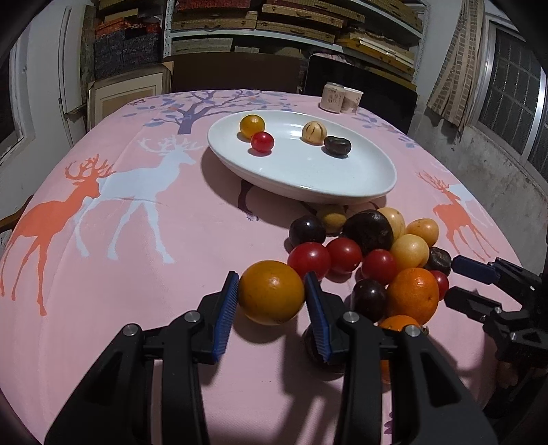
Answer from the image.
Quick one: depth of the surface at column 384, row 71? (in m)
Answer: 1.133 meters
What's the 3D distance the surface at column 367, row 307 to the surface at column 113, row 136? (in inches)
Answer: 17.4 inches
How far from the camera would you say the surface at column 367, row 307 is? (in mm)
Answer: 121 millimeters
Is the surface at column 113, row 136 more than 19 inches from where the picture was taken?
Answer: No
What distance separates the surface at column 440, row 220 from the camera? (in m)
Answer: 0.245 meters
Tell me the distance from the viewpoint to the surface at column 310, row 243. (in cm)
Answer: 14.9 centimeters
